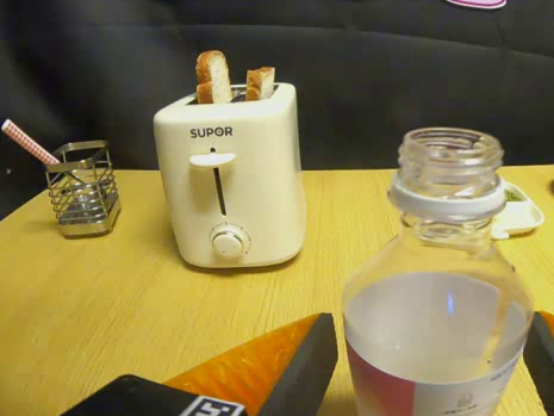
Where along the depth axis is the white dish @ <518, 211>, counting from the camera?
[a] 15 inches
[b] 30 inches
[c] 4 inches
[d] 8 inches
a
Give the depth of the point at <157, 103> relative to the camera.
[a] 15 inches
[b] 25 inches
b
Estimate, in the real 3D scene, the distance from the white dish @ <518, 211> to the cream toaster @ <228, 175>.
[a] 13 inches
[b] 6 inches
a
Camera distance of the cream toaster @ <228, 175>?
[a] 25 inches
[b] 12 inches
b
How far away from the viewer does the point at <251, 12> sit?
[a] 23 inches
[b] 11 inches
a
